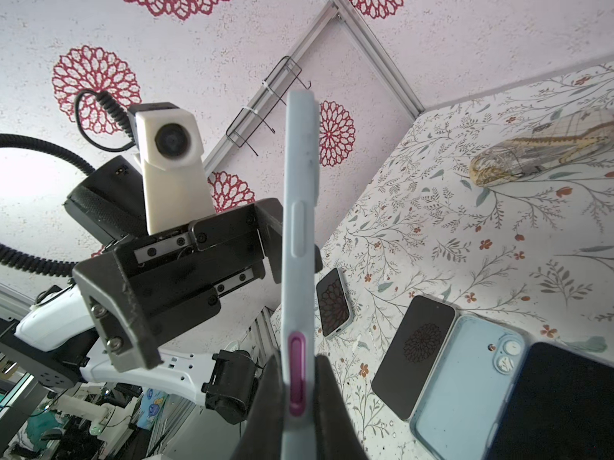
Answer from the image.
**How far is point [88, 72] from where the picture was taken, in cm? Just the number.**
54

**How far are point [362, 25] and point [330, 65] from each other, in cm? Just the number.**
12

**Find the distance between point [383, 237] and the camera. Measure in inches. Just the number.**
22

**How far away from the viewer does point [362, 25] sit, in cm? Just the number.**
68

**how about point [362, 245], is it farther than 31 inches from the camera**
nope

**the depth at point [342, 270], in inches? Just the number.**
23

